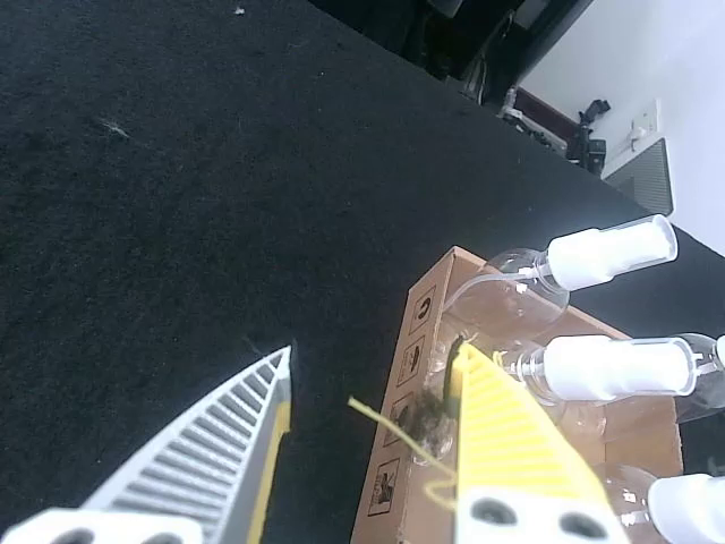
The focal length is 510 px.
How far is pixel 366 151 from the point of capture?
0.337 metres

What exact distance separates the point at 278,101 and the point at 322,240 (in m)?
0.099

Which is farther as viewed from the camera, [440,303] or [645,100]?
[645,100]

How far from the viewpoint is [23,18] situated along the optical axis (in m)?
0.275

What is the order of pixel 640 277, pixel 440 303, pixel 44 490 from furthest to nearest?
pixel 640 277, pixel 440 303, pixel 44 490

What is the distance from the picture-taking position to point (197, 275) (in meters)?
0.257

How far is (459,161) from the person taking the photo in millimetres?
369

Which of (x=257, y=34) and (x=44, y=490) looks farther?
(x=257, y=34)

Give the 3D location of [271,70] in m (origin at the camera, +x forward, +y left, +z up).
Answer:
(0.334, 0.050, 0.125)

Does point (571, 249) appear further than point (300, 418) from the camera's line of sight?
No

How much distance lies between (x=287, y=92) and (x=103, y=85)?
107 millimetres

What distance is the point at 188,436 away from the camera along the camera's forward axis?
0.281ft

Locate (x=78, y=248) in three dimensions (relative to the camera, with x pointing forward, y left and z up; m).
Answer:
(0.240, 0.125, 0.008)

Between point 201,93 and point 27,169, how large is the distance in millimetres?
104

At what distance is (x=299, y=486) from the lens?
234mm

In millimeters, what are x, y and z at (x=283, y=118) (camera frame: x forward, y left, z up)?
(321, 41, 91)

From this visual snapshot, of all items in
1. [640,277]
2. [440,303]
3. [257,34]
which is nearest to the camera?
[440,303]

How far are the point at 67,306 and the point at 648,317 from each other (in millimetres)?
378

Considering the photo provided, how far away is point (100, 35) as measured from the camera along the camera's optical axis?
291 millimetres

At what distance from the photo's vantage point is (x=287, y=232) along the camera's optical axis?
0.288 m

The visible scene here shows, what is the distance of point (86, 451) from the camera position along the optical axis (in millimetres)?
209

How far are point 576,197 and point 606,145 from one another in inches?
57.39

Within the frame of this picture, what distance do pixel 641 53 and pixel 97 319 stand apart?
5.886 feet
